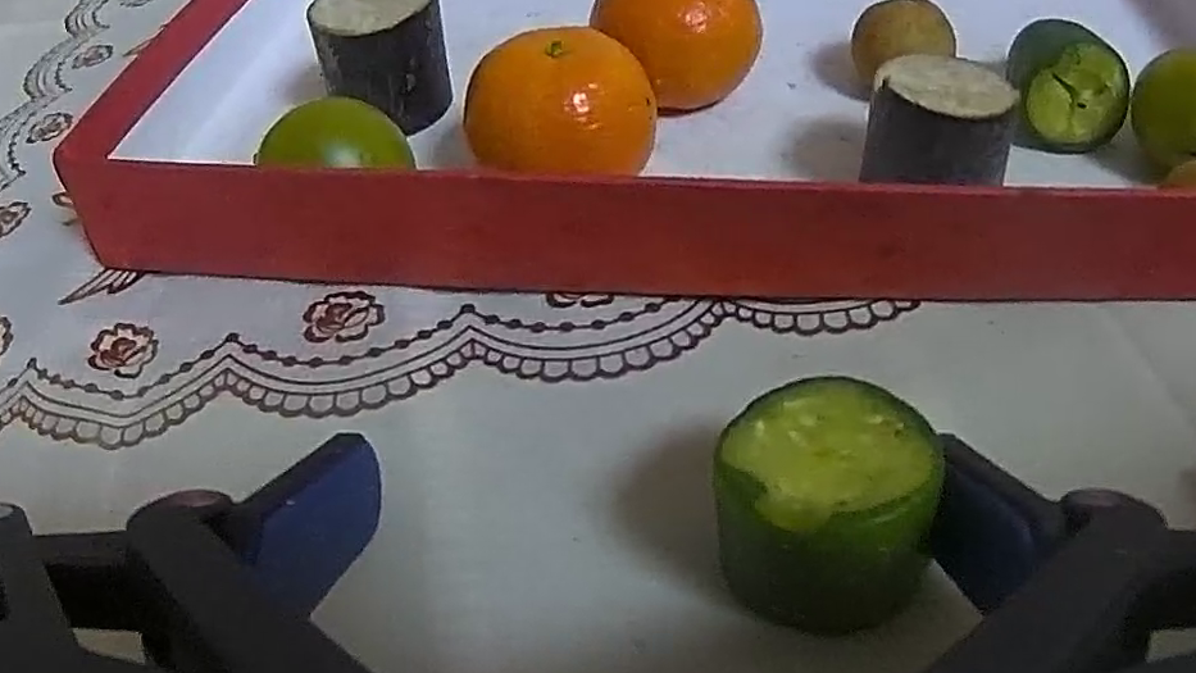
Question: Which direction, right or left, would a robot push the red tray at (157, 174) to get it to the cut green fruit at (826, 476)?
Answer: Right

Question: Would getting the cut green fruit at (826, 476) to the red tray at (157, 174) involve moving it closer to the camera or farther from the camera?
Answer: Farther

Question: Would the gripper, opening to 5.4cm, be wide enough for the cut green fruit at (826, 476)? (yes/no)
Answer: Yes

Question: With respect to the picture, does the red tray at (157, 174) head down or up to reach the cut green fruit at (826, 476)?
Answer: Down

